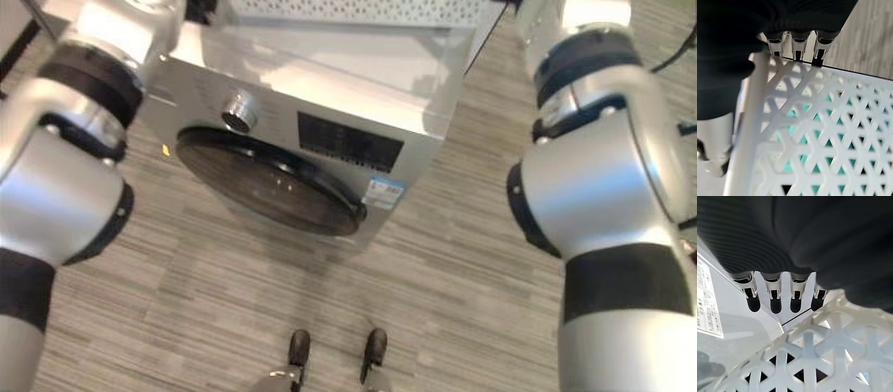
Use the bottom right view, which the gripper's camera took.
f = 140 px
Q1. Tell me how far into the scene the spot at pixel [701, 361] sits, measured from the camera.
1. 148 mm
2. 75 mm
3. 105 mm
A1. 1. 148 mm

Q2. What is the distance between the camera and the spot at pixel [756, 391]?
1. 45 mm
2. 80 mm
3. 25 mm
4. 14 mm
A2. 2. 80 mm

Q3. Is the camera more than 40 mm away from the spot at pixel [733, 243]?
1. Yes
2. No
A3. 1. Yes

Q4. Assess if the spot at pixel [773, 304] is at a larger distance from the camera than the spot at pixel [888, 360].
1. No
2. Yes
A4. 2. Yes

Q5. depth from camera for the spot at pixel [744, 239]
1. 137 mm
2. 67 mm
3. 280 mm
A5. 2. 67 mm

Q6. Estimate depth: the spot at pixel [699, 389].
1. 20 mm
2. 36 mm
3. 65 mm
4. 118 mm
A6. 4. 118 mm

